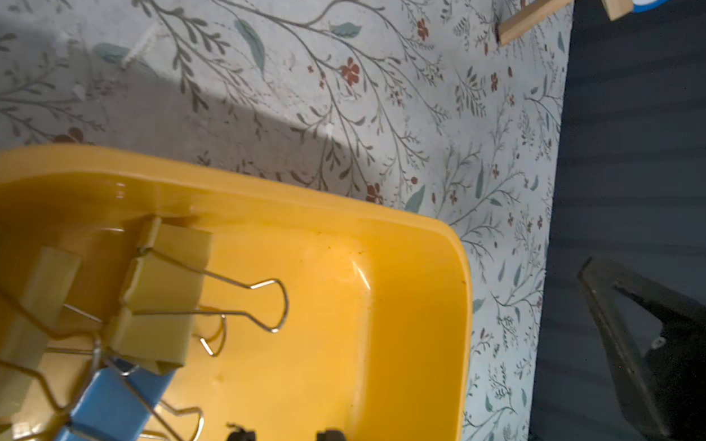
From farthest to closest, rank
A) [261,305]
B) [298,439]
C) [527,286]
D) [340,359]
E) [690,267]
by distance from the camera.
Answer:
[690,267] → [527,286] → [340,359] → [298,439] → [261,305]

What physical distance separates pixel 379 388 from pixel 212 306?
0.128m

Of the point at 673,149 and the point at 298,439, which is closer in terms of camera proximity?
the point at 298,439

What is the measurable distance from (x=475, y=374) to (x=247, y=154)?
1.060 feet

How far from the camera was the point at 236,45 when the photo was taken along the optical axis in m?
0.174

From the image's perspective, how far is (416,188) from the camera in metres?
0.299

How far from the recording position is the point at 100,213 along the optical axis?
12.1 centimetres

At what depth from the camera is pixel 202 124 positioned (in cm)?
16.1

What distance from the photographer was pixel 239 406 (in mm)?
178

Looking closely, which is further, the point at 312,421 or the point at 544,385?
the point at 544,385

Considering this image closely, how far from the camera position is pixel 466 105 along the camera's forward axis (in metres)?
0.353

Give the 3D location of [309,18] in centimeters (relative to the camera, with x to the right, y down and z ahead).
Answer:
(-2.5, -10.3, 20.9)

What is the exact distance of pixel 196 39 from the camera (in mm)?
159

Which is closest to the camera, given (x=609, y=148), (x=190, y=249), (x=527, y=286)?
(x=190, y=249)

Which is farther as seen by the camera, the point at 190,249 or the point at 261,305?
the point at 261,305

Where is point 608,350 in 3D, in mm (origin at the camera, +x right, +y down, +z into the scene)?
(118, 58, 205)

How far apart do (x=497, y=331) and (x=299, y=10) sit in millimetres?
361

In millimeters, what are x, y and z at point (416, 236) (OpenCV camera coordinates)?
(29, 8, 197)

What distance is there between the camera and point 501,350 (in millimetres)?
443

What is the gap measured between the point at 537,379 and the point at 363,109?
1.743ft

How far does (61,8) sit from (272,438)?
0.204 meters

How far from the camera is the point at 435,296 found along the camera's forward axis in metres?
0.229

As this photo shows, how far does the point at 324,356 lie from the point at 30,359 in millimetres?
154
